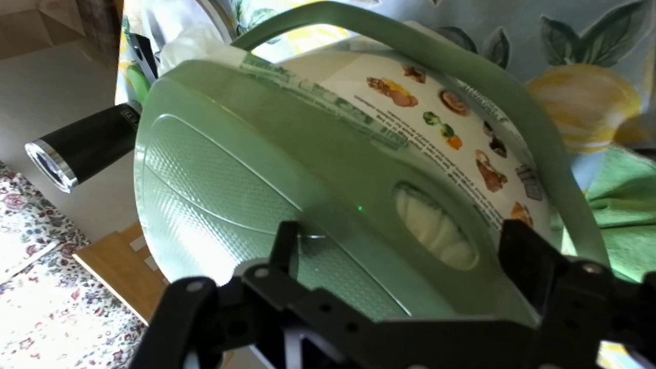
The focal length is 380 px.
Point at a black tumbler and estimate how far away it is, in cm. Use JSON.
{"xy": [80, 149], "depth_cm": 59.3}
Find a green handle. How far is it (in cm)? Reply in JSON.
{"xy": [447, 59], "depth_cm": 21.2}
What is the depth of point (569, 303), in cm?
9.2
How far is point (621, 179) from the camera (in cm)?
25.8
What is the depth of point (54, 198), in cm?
132.7
